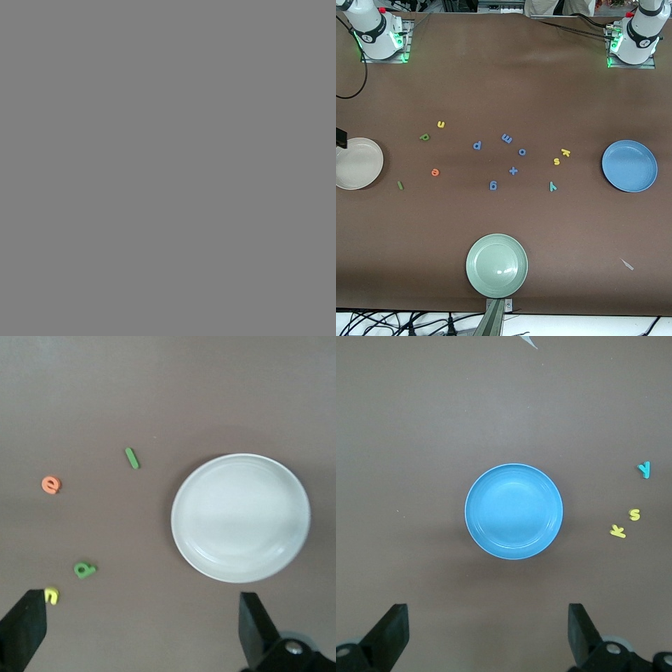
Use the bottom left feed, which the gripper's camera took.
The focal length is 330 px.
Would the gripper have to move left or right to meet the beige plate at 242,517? right
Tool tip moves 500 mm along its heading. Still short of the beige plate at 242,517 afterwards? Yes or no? no
